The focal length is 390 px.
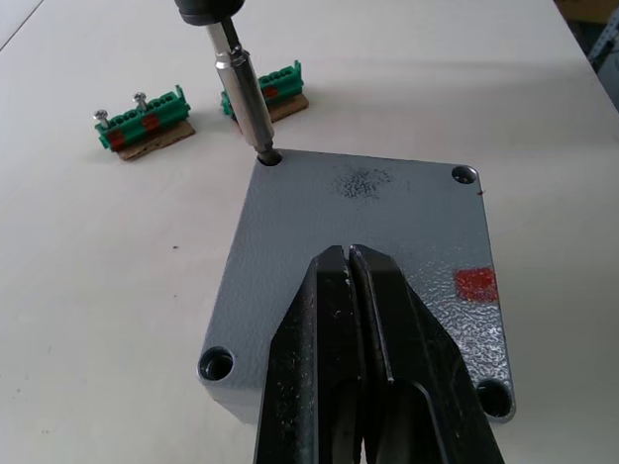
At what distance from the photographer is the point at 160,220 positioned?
184mm

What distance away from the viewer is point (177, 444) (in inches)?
5.19

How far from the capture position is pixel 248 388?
8.8cm

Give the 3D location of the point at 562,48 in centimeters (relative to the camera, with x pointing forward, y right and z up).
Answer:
(25.7, 16.9, 12.3)

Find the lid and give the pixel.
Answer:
(388, 249)

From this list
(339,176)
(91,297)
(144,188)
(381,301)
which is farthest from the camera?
(144,188)

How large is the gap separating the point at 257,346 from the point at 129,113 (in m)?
0.16

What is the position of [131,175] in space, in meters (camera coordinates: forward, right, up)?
(0.200, -0.092, 0.029)

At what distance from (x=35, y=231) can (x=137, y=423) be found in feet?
0.35

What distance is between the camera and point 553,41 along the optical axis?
0.26 meters

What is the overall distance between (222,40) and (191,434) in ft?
0.41

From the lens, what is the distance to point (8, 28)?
273mm

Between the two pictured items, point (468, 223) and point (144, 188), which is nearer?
point (468, 223)

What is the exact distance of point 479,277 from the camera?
0.10 m

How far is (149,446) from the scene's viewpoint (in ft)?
0.43

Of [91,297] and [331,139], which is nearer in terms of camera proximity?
[91,297]

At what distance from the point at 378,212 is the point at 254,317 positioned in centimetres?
4.8

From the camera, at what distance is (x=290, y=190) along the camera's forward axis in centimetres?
12.0
